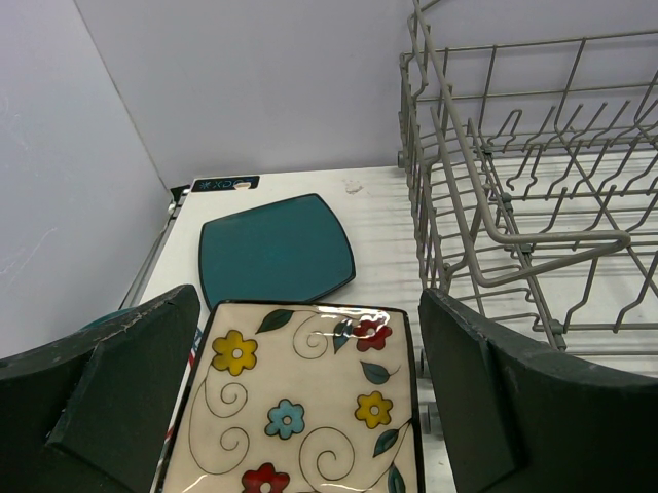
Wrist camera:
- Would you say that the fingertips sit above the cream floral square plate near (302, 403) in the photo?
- Yes.
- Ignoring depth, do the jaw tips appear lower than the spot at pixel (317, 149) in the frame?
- Yes.
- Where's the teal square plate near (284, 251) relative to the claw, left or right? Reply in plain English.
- Left, as far as I can tell.
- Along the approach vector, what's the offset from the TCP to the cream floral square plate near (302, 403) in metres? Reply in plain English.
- I'd say 0.043 m.
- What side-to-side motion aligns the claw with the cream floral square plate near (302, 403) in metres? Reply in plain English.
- That's 0.012 m to the left.
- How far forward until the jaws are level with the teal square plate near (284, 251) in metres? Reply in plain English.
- It's 0.238 m.
